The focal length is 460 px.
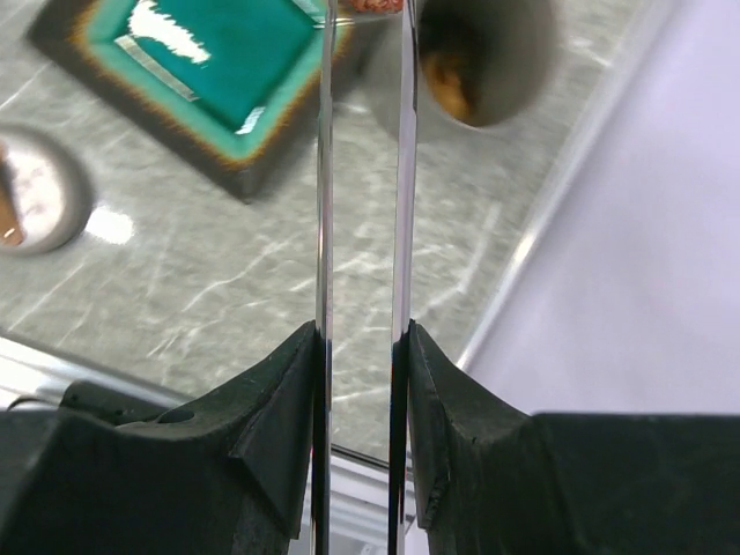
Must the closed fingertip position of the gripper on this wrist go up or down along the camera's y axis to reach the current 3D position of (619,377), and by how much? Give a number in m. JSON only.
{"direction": "down", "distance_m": 0.063}

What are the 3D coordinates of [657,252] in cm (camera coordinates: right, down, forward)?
(23.2, -1.9, 37.6)

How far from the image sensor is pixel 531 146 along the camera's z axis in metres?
0.463

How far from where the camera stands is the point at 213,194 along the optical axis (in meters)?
0.413

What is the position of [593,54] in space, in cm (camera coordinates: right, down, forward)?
(21.7, -22.2, 45.5)

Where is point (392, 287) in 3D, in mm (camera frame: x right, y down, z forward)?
(14, 12, 463)

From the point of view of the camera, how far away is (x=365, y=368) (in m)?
0.482

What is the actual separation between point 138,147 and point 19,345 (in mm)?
211

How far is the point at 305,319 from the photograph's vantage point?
1.498 ft

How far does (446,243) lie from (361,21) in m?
0.219

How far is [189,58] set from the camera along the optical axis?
0.375 m

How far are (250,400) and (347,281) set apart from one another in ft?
1.210

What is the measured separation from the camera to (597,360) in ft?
1.267

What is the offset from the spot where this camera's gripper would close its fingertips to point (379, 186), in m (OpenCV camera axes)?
(0.006, -0.101, 0.278)

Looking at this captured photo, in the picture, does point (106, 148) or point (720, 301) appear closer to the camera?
point (720, 301)

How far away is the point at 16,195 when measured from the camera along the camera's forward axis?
0.360 m

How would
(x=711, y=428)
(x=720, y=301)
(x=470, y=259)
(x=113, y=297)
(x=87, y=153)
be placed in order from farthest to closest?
(x=470, y=259), (x=113, y=297), (x=87, y=153), (x=720, y=301), (x=711, y=428)

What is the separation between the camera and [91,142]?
384mm

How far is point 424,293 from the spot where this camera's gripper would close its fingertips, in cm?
33.1

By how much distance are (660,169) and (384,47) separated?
0.894 feet

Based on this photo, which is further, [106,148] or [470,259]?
[470,259]

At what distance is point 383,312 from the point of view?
1.540 ft

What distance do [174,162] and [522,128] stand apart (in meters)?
0.334

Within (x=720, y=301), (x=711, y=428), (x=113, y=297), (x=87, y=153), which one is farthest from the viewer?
(x=113, y=297)

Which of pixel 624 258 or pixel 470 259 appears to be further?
pixel 470 259

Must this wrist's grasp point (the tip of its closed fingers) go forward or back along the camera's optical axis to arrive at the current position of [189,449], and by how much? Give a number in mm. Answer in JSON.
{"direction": "back", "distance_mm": 104}

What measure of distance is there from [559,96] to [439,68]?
0.456 ft
